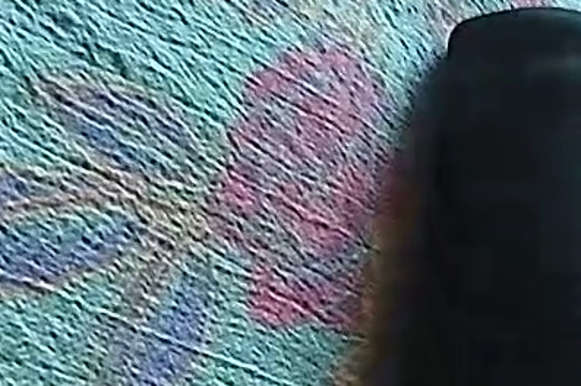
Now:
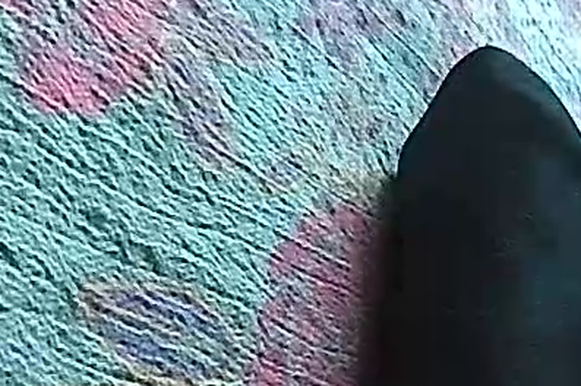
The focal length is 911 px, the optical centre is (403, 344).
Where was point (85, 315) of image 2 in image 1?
[45, 103]
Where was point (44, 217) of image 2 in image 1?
[8, 13]
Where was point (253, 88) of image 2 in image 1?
out of view
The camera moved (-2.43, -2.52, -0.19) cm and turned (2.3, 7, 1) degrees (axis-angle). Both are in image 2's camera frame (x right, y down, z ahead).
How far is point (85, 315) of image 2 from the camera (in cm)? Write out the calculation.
Same point in image 1: (45, 103)
Lens distortion: too large to triangulate
Estimated depth ≈ 11.7 cm
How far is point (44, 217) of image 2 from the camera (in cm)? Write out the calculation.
Same point in image 1: (8, 13)
Lens distortion: too large to triangulate
Estimated depth ≈ 11.1 cm
